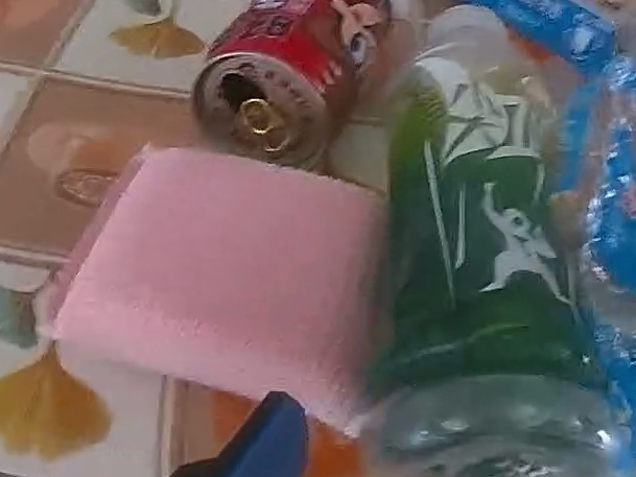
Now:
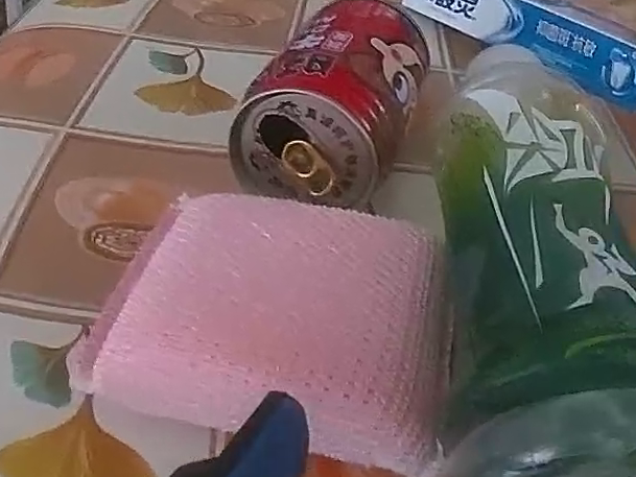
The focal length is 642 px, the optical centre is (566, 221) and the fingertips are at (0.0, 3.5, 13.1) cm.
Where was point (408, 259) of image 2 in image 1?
[350, 222]
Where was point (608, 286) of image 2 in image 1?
[524, 270]
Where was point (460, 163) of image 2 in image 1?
[403, 133]
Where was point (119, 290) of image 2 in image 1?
[85, 240]
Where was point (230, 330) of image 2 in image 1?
[183, 286]
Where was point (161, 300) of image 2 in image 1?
[122, 256]
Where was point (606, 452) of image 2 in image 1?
[506, 428]
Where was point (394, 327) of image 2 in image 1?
[332, 287]
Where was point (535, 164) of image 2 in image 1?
[474, 140]
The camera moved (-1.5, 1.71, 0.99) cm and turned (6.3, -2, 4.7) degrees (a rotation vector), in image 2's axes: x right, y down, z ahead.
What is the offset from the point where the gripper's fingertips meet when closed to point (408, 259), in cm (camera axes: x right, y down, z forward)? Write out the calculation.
In image 1: (350, 222)
Lens distortion: small
Without the rotation = (350, 222) rotated by (-6.3, 2, -4.7) degrees = (377, 309)
Parallax in y = 309 - 259 = 50 px
Pixels from centre = 309 - 221 = 88 px
Depth = (focal length · move down - pixels from centre · move ahead) / parallax = (642 · 1.71 - 88 · 0.99) / 50 = (1097.82 - 87.12) / 50 = 1010.7 / 50 = 20.2 cm
Right of the camera = (x - centre x) · depth / focal length = (408 - 566) · 20.2 / 642 = -5.0 cm
Down from the camera = (y - centre y) · depth / focal length = (259 - 221) · 20.2 / 642 = 1.2 cm
Offset = (right, down, depth) - fingertips = (-5.0, 1.2, 20.2) - (0.0, 3.5, 13.1) = (-5.0, -2.3, 7.1) cm
If I closed now, would that point be between the fingertips? no
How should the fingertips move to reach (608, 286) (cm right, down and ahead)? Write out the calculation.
In image 1: (524, 270)
Lens distortion: small
Without the rotation = (524, 270) rotated by (-6.3, 2, -4.7) degrees = (553, 344)
Parallax in y = 344 - 286 = 58 px
Pixels from centre = 344 - 221 = 123 px
Depth = (focal length · move down - pixels from centre · move ahead) / parallax = (642 · 1.71 - 123 · 0.99) / 58 = (1097.82 - 121.77) / 58 = 976.05 / 58 = 16.8 cm
Right of the camera = (x - centre x) · depth / focal length = (608 - 566) · 16.8 / 642 = 1.1 cm
Down from the camera = (y - centre y) · depth / focal length = (286 - 221) · 16.8 / 642 = 1.7 cm
Offset = (right, down, depth) - fingertips = (1.1, 1.7, 16.8) - (0.0, 3.5, 13.1) = (1.1, -1.8, 3.7) cm
If I closed now, would that point be between the fingertips? no
